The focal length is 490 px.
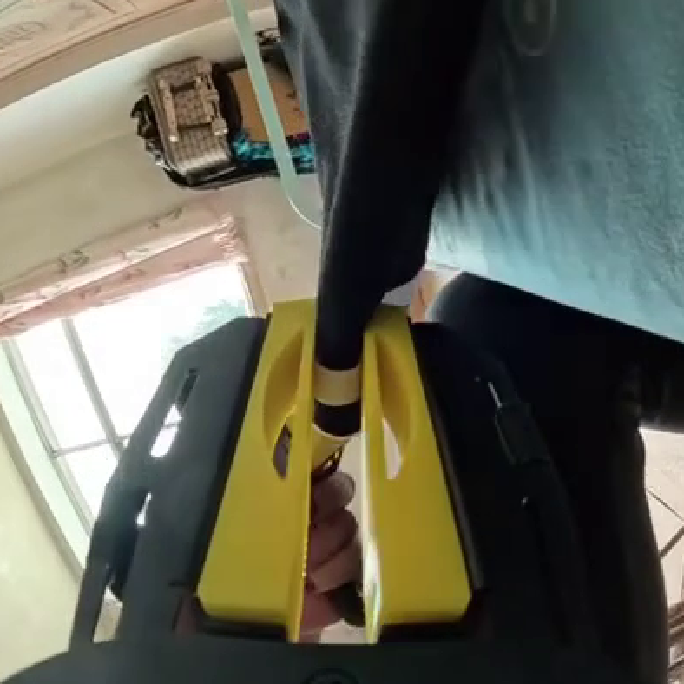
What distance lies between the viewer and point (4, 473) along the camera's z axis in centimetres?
287.6

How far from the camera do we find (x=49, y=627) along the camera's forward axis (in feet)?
9.13

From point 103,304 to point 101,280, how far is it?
0.14 metres

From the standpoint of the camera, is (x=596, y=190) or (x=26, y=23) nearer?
(x=596, y=190)

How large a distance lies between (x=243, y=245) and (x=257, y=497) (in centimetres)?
266.8

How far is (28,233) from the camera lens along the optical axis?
2555mm

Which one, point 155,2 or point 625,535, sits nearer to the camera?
point 625,535

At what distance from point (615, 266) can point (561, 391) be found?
0.13 meters

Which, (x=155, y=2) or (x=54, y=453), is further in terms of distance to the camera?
(x=54, y=453)

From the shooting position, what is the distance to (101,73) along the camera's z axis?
1628mm

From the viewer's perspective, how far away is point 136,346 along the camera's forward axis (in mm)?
2941

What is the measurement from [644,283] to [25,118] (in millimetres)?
2395

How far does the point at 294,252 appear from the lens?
106.71 inches

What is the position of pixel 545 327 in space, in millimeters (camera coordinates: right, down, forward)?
(111, -7, 253)

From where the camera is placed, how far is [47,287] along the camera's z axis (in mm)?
2618

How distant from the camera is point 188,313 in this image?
2.88 metres

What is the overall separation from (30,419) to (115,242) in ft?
5.16

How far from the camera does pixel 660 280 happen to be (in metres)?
0.10

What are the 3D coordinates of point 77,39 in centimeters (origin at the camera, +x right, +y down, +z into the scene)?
(-95.3, -108.1, 139.5)

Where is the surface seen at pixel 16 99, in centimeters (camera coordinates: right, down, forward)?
(-129.8, -95.1, 153.7)

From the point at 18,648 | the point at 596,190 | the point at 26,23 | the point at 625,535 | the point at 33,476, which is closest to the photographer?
the point at 596,190

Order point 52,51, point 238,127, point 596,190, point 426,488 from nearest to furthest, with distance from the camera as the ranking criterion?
point 426,488 < point 596,190 < point 52,51 < point 238,127

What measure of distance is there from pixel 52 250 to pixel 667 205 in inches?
123.19
